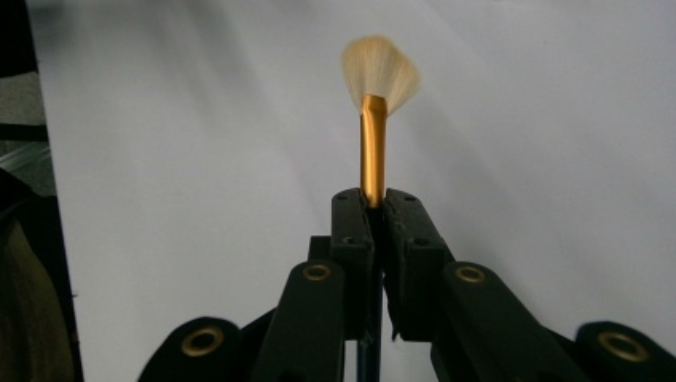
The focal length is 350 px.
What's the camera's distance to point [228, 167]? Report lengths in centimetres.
about 20.0 centimetres
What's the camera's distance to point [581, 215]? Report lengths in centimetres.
about 15.3 centimetres
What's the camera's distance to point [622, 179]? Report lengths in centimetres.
about 15.6 centimetres
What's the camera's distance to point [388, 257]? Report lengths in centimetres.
about 8.3 centimetres
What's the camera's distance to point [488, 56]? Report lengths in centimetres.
about 19.5 centimetres
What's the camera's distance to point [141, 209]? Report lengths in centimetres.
about 20.1 centimetres
